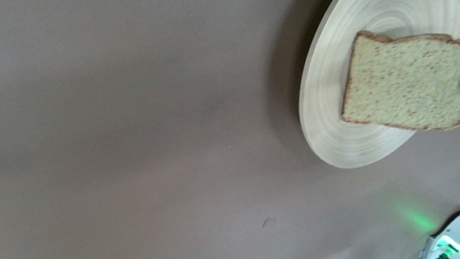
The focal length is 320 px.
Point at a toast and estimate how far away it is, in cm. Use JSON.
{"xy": [404, 80], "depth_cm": 41.6}
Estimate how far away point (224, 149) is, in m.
0.420
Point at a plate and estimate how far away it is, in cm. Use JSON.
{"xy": [338, 124], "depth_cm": 45.2}
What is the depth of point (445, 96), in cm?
41.9
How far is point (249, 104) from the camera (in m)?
0.401
